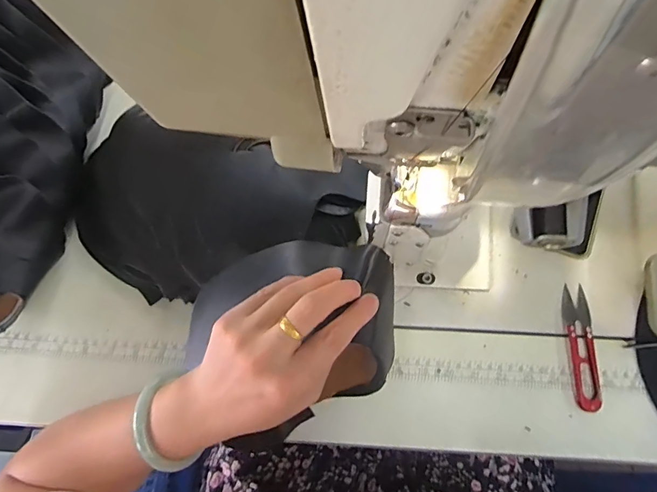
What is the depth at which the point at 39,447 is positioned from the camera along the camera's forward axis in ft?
1.143

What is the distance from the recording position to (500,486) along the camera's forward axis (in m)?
0.498

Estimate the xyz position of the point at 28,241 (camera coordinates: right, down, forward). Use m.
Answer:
(-0.268, -0.004, 0.415)

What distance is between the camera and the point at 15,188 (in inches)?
15.66

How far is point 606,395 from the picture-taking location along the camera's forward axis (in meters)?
0.384

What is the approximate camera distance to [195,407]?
0.287m

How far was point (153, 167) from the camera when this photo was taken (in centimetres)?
40.7

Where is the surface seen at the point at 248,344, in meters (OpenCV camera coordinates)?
(-0.046, 0.058, 0.259)

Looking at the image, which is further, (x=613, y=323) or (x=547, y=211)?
(x=613, y=323)

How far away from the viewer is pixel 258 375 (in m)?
0.253

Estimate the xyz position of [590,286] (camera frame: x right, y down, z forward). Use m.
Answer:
(0.265, 0.041, 0.415)

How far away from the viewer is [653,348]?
390mm

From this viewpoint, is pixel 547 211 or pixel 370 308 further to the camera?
pixel 370 308

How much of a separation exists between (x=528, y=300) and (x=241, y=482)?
382mm

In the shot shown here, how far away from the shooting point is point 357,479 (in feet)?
1.803

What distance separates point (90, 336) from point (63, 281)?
6.8cm

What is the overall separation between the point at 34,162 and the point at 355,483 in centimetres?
49.9

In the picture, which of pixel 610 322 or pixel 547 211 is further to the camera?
pixel 610 322

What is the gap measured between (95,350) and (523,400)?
414mm

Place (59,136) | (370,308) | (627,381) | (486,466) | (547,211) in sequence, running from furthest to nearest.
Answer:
(486,466) > (59,136) > (627,381) > (370,308) > (547,211)

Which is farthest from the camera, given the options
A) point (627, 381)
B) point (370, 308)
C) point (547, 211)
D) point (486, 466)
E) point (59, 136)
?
point (486, 466)

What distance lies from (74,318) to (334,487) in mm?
347

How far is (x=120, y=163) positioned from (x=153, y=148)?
1.52 inches
